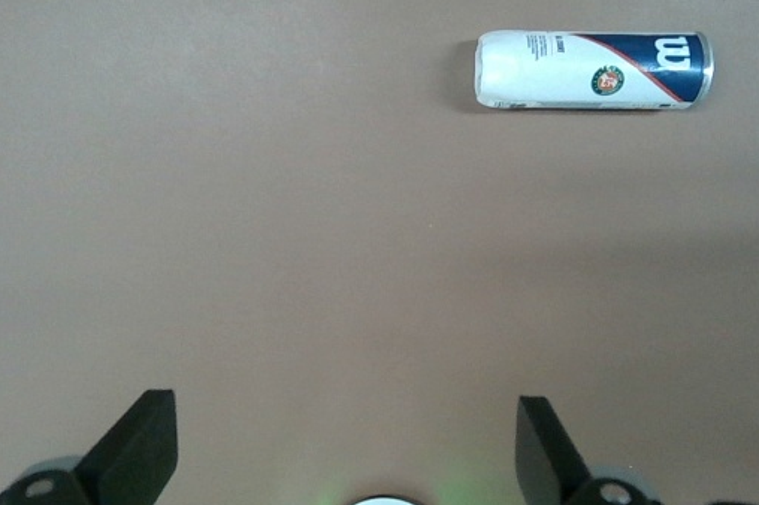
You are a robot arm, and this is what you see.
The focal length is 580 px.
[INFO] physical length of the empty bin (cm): Can't see any empty bin.
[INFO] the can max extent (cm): 22
